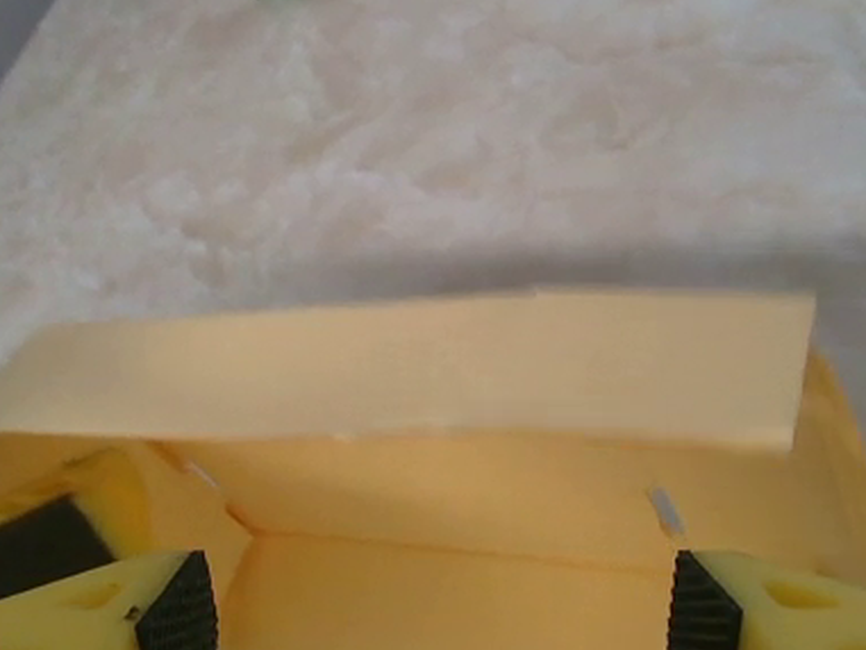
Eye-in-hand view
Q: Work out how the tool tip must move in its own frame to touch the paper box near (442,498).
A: Right 0.001m, down 0.082m and forward 0.111m
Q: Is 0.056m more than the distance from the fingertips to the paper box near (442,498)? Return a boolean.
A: False
